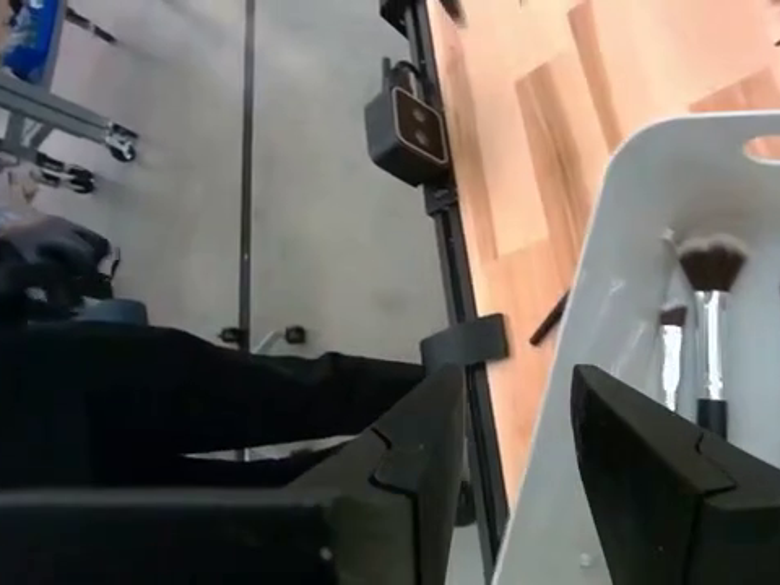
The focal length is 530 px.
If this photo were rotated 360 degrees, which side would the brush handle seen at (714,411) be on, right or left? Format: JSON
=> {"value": "right"}
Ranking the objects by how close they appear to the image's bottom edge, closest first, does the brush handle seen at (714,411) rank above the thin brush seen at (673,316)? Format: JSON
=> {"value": "yes"}
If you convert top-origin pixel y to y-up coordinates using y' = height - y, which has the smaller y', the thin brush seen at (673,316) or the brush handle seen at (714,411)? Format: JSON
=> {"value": "the brush handle"}
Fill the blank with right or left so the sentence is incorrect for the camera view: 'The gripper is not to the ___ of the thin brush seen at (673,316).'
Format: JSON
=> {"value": "left"}
